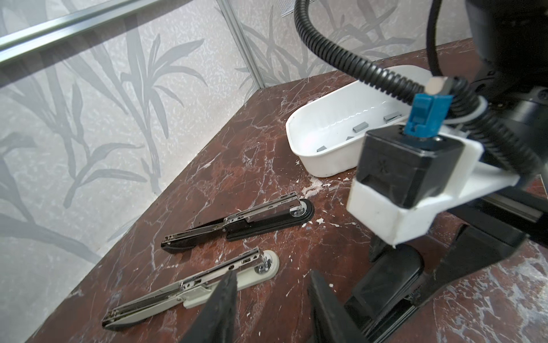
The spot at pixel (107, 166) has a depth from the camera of 0.502 m.
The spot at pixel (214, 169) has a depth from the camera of 0.528 m.
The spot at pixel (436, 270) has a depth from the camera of 0.135 m.
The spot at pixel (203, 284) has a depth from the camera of 0.270 m.
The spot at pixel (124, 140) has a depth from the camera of 0.528 m.
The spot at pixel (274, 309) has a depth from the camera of 0.234 m.
